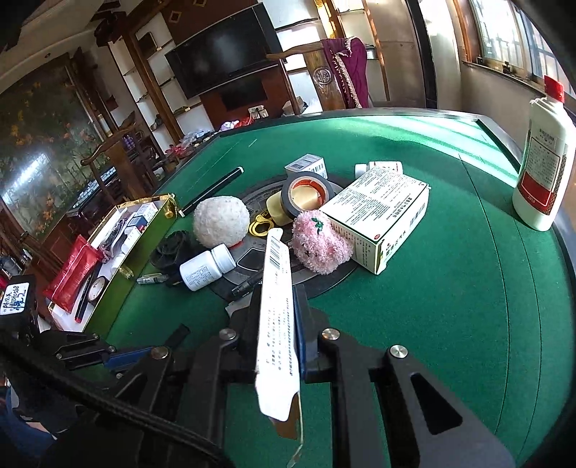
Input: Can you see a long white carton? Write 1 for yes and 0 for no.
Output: 1
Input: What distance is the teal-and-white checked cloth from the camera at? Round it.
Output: not in this picture
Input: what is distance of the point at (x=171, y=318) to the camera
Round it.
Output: 22 cm
